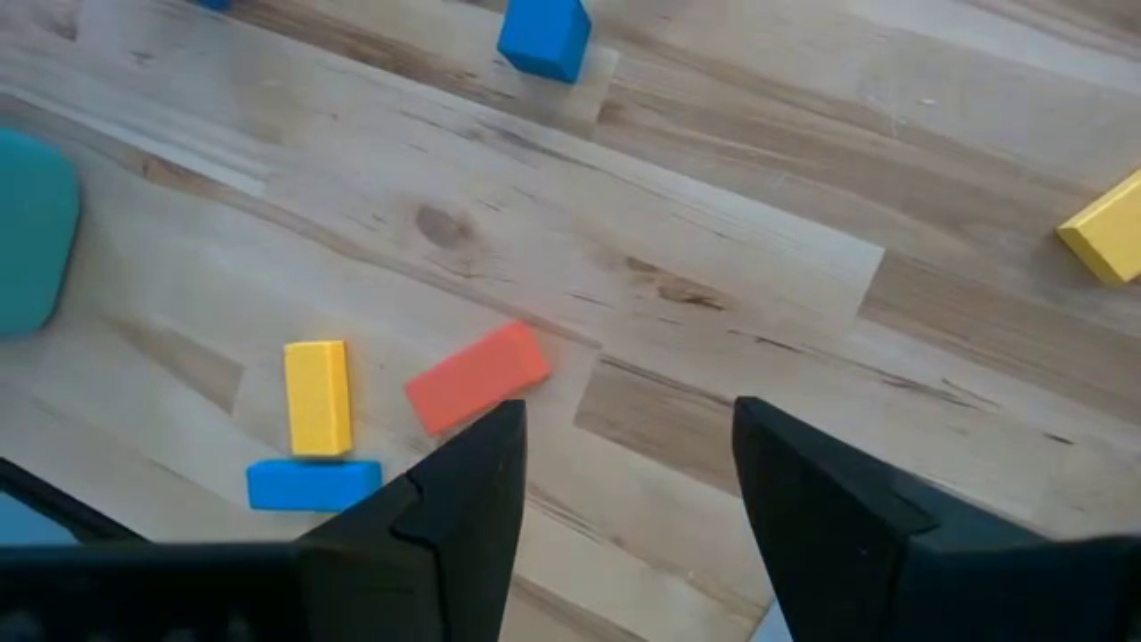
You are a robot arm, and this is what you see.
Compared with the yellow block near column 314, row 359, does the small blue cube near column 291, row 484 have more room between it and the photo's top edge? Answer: Yes.
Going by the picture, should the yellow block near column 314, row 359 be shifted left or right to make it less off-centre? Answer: Right.
